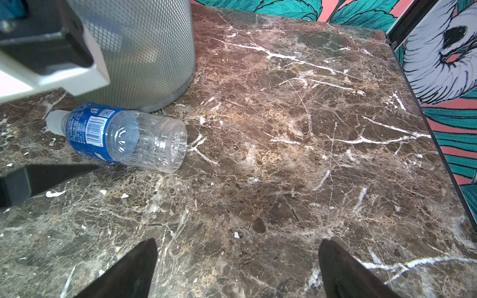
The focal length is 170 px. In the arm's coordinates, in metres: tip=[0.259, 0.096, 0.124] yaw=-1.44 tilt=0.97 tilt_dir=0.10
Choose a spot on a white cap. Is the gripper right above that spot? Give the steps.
White cap: at (57, 118)
Going straight down, the gripper lands at: (231, 250)
Offset right in the image ≈ -0.196 m
Offset up in the image ≈ 0.124 m
Image right, in the arm's axes = (cos(yaw), sin(yaw)) = (cos(-1.44), sin(-1.44)) = (0.130, -0.991)
Image up, in the arm's axes = (-sin(yaw), cos(yaw)) = (0.991, 0.130)
Move = offset right × image right + offset up × image up = -0.196 × (0.130, -0.991) + 0.124 × (0.991, 0.130) = (0.097, 0.210) m
New position = tip + move = (0.259, 0.096) + (0.097, 0.210) = (0.356, 0.306) m
Distance to move = √(0.097² + 0.210²) = 0.231 m
Lined up (within 0.02 m)? 0.231 ≥ 0.02, so no
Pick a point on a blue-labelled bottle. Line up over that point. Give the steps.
Blue-labelled bottle: at (131, 138)
Going straight down, the gripper lands at: (231, 250)
Offset right in the image ≈ -0.115 m
Offset up in the image ≈ 0.107 m
Image right, in the arm's axes = (cos(yaw), sin(yaw)) = (cos(-1.44), sin(-1.44)) = (0.130, -0.991)
Image up, in the arm's axes = (-sin(yaw), cos(yaw)) = (0.991, 0.130)
Move = offset right × image right + offset up × image up = -0.115 × (0.130, -0.991) + 0.107 × (0.991, 0.130) = (0.091, 0.128) m
New position = tip + move = (0.259, 0.096) + (0.091, 0.128) = (0.350, 0.224) m
Distance to move = √(0.091² + 0.128²) = 0.157 m
Already lined up (within 0.02 m)? 0.157 ≥ 0.02, so no
